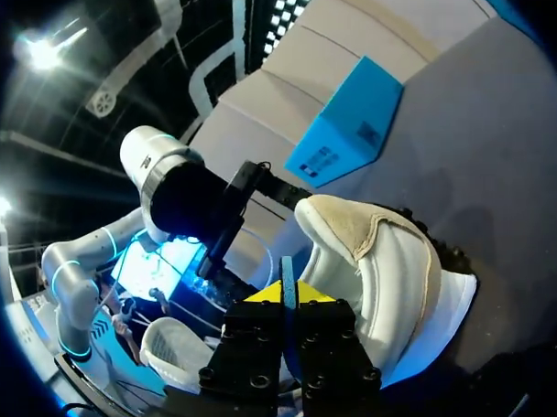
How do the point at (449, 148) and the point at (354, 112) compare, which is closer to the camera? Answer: The point at (449, 148).
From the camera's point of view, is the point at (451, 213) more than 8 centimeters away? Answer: Yes.
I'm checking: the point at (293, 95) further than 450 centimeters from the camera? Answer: No.
